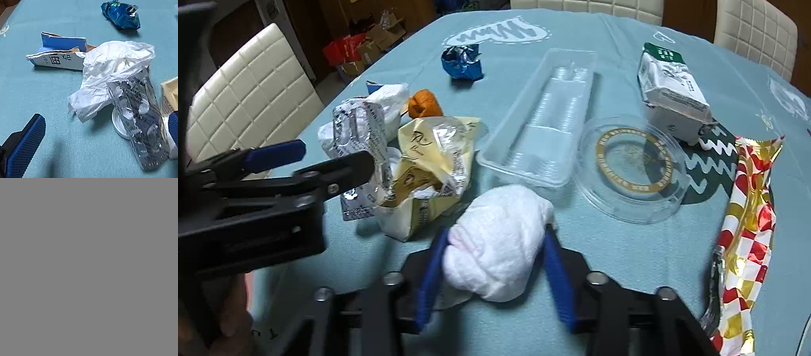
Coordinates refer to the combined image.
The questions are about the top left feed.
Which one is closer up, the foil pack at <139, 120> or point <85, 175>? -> the foil pack at <139, 120>
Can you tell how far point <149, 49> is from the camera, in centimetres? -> ~13.3cm
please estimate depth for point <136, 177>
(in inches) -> ~4.9in
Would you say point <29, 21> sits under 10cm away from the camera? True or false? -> false
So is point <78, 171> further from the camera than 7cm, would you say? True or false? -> true
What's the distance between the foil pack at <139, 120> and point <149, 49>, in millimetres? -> ~63mm
